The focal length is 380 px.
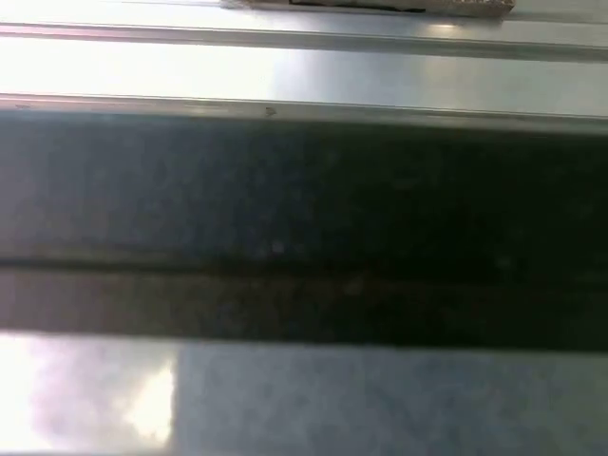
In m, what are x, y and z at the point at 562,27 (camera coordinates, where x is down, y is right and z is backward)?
(-0.112, 0.142, -0.203)

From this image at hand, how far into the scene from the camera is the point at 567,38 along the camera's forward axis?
0.663 ft

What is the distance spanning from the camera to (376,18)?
204 millimetres

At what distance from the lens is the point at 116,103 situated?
197mm

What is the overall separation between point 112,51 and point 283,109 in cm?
9.8

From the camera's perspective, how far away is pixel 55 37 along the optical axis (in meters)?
0.202

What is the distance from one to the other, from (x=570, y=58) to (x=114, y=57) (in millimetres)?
245

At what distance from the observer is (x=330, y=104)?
0.199m

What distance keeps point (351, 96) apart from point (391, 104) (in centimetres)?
2.2

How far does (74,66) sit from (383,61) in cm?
16.6

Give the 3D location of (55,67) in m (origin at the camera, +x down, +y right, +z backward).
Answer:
(-0.088, -0.132, -0.199)

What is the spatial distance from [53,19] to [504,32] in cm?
24.5

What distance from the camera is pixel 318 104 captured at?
0.654 feet

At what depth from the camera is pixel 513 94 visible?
0.652ft

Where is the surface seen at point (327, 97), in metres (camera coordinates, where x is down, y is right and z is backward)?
(-0.071, 0.014, -0.200)

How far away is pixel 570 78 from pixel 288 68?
0.151m

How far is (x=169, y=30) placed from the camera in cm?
20.3

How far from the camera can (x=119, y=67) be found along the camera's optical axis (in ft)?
0.656
